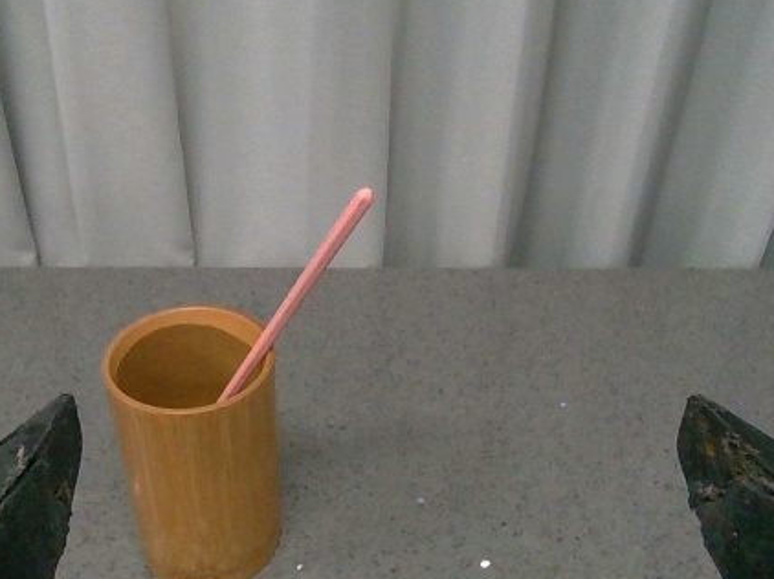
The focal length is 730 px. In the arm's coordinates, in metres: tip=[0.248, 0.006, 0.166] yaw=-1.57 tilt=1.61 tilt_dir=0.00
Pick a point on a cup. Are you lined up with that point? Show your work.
Cup: at (200, 457)
Where the gripper would land, going straight down: below the picture
Error right in the picture ~ -0.060 m
Error up in the picture ~ 0.170 m
Picture right, in the arm's axes = (cos(yaw), sin(yaw)) = (cos(-1.57), sin(-1.57)) = (0.001, -1.000)
Picture up, in the arm's axes = (-sin(yaw), cos(yaw)) = (1.000, 0.001)
Move = error right * picture right + error up * picture up = -0.060 * (0.001, -1.000) + 0.170 * (1.000, 0.001) = (0.170, 0.060) m
New position = tip + move = (0.248, 0.006) + (0.170, 0.060) = (0.418, 0.066) m
Distance to move = sqrt(0.170**2 + 0.060**2) = 0.180 m
Lined up (within 0.02 m)? 0.180 >= 0.02, so no
